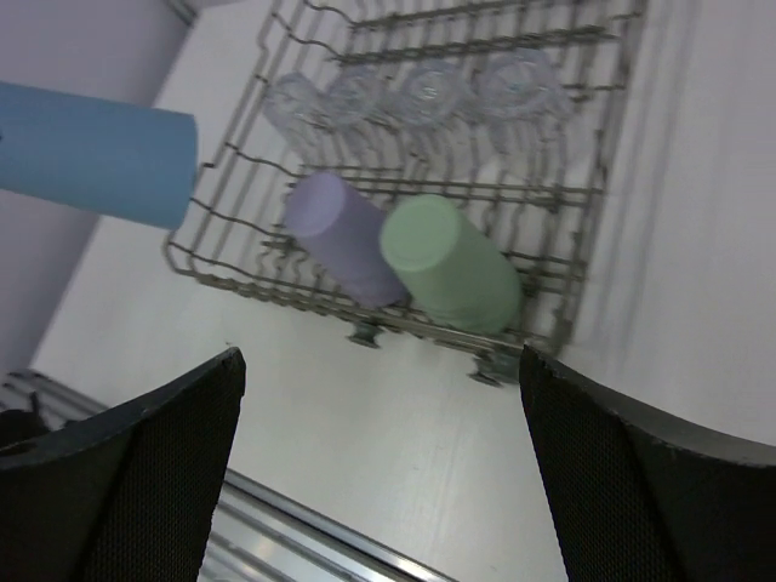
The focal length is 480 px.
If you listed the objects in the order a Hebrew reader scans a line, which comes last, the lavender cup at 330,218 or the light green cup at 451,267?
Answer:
The lavender cup
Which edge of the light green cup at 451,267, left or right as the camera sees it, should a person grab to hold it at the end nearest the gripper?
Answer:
Left
